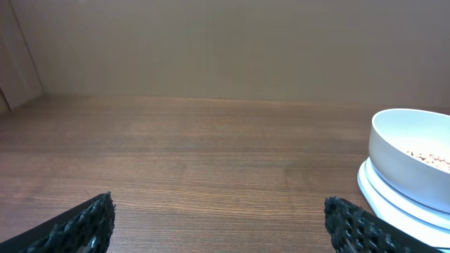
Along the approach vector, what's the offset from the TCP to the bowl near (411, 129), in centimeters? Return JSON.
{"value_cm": 24.0}
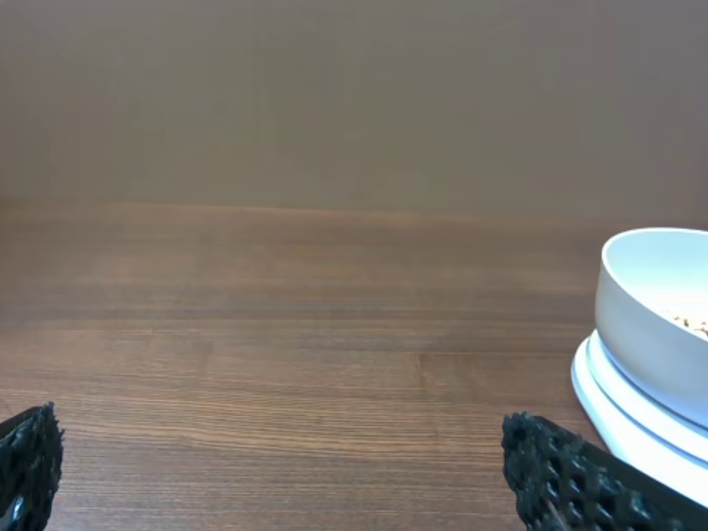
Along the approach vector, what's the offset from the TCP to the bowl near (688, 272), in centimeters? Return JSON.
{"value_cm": 23.9}
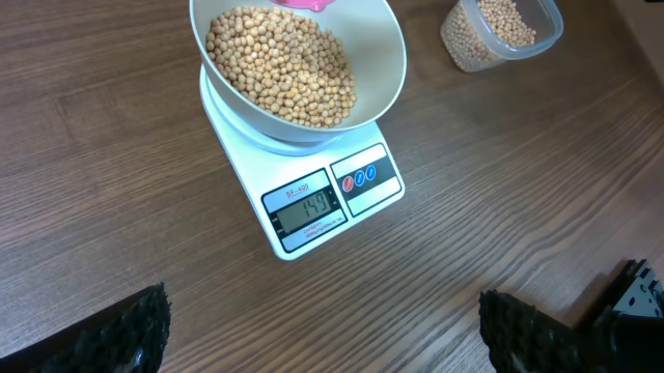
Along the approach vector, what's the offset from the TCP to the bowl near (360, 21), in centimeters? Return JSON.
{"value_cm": 26.8}
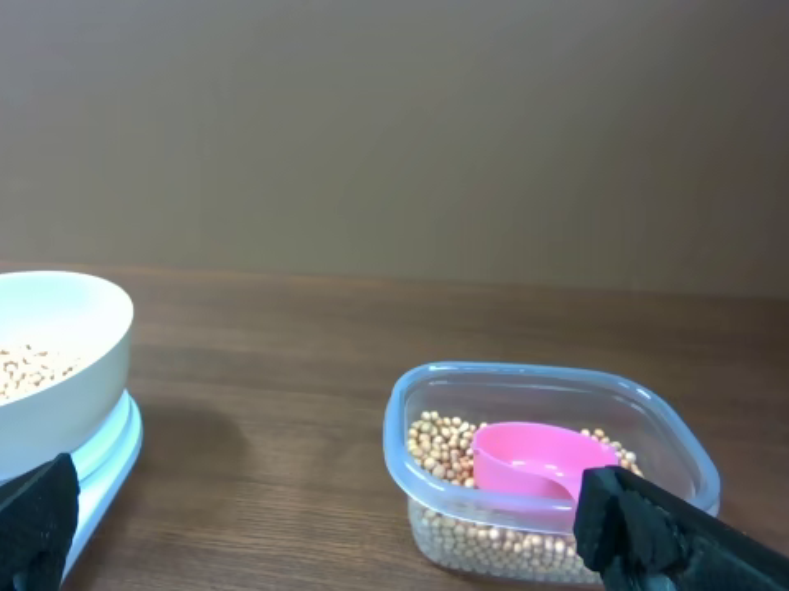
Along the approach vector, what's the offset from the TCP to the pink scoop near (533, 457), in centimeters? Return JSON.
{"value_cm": 17.4}
